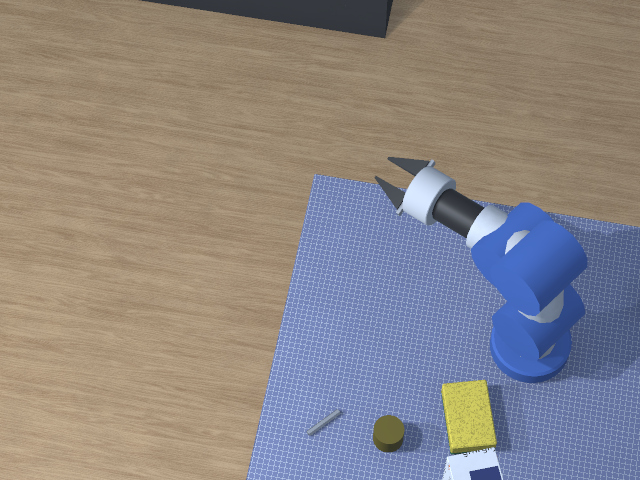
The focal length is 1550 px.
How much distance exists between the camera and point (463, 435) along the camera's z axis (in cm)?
238.5

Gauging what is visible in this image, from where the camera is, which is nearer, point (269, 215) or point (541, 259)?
point (541, 259)

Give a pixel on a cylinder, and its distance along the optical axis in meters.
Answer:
(388, 433), 2.379 meters

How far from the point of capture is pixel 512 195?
3479mm

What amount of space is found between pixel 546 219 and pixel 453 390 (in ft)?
1.014

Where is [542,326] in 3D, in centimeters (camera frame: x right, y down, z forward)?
(33.5, 13.0, 232.8)

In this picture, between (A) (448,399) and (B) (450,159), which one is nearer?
(A) (448,399)

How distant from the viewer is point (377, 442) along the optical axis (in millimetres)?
2387

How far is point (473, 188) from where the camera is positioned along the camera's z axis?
3.488m

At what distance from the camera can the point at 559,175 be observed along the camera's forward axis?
3.503 metres

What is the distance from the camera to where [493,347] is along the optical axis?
2453 millimetres

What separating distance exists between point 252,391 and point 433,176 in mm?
1005

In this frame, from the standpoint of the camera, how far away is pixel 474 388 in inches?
95.36

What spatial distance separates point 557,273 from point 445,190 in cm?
26.1

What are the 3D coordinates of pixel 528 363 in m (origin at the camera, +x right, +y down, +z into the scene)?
(0.328, 0.194, 2.436)

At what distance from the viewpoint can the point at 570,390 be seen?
2452 millimetres

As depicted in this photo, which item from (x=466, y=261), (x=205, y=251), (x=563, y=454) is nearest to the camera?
(x=563, y=454)

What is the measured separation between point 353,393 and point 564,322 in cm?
35.4
